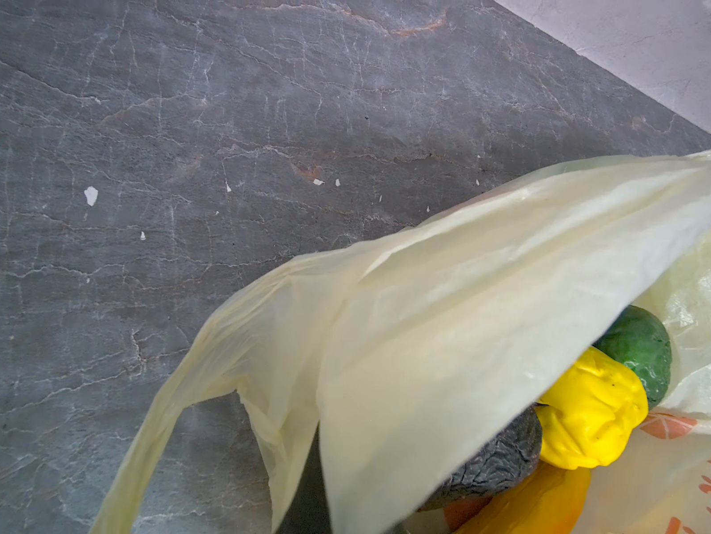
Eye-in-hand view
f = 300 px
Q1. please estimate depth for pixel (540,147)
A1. Maybe 0.292 m.

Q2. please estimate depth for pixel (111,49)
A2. Maybe 0.177 m.

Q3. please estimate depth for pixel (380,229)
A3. Maybe 0.214 m.

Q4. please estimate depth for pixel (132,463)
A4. Maybe 0.141 m.

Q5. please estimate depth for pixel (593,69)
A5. Maybe 0.354 m.

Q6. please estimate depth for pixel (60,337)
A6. Maybe 0.142 m.

